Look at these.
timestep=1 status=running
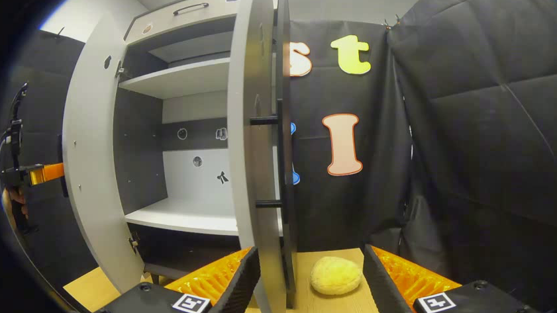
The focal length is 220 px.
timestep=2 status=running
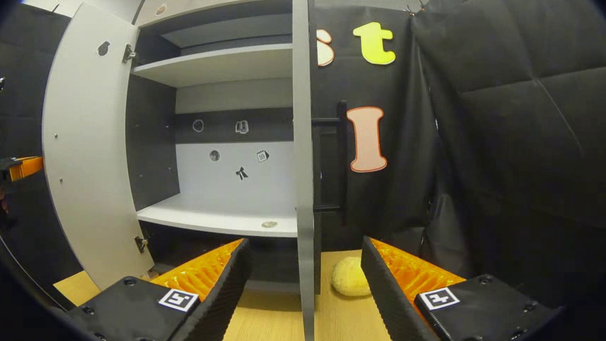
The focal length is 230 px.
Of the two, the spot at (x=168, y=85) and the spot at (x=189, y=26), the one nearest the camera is the spot at (x=189, y=26).
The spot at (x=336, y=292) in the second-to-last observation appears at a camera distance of 331 mm.
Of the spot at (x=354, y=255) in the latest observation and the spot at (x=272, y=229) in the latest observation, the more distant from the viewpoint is the spot at (x=354, y=255) in the latest observation.
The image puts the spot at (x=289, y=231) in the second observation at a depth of 332 mm.
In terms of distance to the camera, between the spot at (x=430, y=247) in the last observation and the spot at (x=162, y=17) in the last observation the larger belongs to the spot at (x=430, y=247) in the last observation.
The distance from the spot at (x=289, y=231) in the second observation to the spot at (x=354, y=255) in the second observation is 340 mm.
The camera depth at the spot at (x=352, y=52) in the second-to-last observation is 589 mm.
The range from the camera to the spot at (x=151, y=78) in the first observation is 325 mm.
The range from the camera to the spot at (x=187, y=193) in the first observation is 498 mm.
